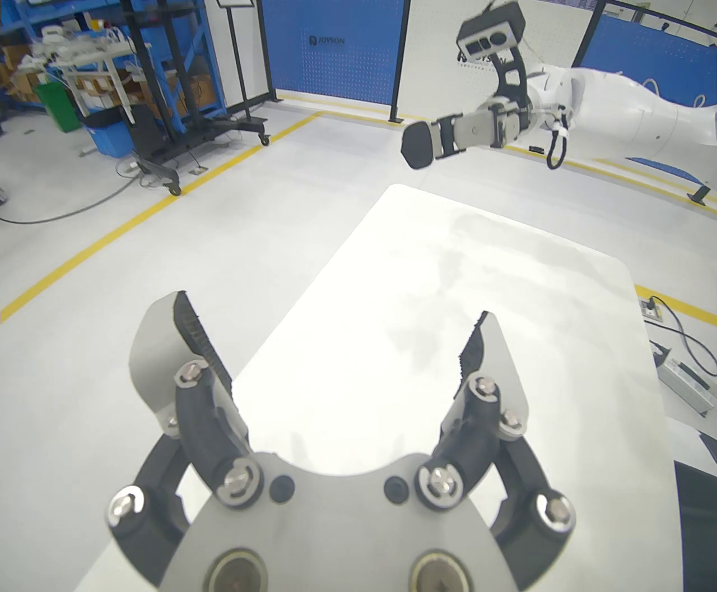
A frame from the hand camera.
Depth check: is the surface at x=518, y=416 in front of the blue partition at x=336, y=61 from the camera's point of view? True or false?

True

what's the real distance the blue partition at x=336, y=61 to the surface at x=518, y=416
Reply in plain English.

roughly 3.620 m

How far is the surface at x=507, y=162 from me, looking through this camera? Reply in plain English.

That's 2.339 m.

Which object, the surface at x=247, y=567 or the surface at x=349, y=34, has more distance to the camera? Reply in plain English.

The surface at x=349, y=34 is deeper.

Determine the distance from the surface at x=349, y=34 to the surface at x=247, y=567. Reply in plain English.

Roughly 3.572 m in a straight line.

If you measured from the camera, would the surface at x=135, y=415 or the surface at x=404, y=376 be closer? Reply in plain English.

The surface at x=404, y=376.

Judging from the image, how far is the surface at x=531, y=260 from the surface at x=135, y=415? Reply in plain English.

I get 1.266 m.

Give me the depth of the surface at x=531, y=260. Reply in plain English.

Roughly 0.559 m.

